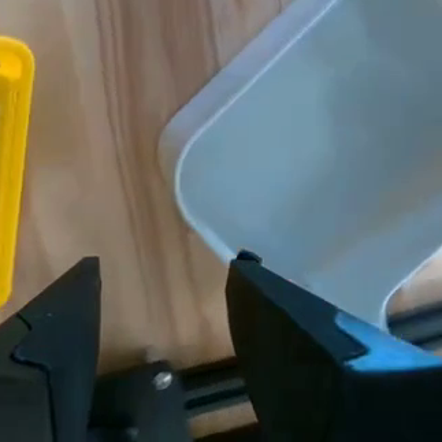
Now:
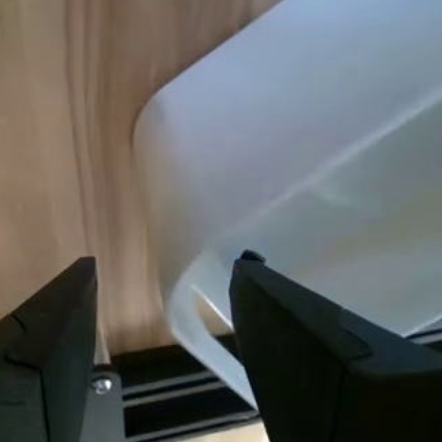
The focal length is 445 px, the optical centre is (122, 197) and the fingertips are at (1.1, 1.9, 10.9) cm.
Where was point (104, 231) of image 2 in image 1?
[147, 239]
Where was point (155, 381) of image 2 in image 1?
[215, 382]
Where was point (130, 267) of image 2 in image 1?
[174, 277]
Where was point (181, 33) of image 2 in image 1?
[176, 81]
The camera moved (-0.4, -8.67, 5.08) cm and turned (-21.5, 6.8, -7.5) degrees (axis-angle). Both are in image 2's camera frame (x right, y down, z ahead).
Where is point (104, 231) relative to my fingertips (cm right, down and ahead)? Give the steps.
Match in image 1: (147, 239)
Lens distortion: small
Corrected for the turn = (147, 239) rotated by (21.5, -6.8, 7.5) degrees = (99, 68)
Parallax in y = 68 - 231 = -163 px
Pixels from centre = 68 - 197 = -129 px
Depth = (focal length * move down - pixels from centre * move ahead) / parallax = (445 * (-8.67) - (-129) * 5.08) / (-163) = (-3858.15 - (-655.32)) / (-163) = -3202.83 / (-163) = 19.6 cm
Right of the camera = (x - centre x) * depth / focal length = (104 - 122) * 19.6 / 445 = -0.8 cm
Down from the camera = (y - centre y) * depth / focal length = (231 - 197) * 19.6 / 445 = 1.5 cm
From the fingertips = (right, down, depth) - fingertips = (-0.8, 1.5, 19.6) - (1.1, 1.9, 10.9) = (-1.9, -0.4, 8.7) cm
Between the fingers? no
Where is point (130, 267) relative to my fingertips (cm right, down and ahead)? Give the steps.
Match in image 1: (174, 277)
Lens distortion: small
Corrected for the turn = (174, 277) rotated by (21.5, -6.8, 7.5) degrees = (121, 111)
Parallax in y = 111 - 267 = -156 px
Pixels from centre = 111 - 197 = -86 px
Depth = (focal length * move down - pixels from centre * move ahead) / parallax = (445 * (-8.67) - (-86) * 5.08) / (-156) = (-3858.15 - (-436.88)) / (-156) = -3421.27 / (-156) = 21.9 cm
Right of the camera = (x - centre x) * depth / focal length = (130 - 122) * 21.9 / 445 = 0.4 cm
Down from the camera = (y - centre y) * depth / focal length = (267 - 197) * 21.9 / 445 = 3.4 cm
From the fingertips = (right, down, depth) - fingertips = (0.4, 3.4, 21.9) - (1.1, 1.9, 10.9) = (-0.7, 1.5, 11.0) cm
Between the fingers? no
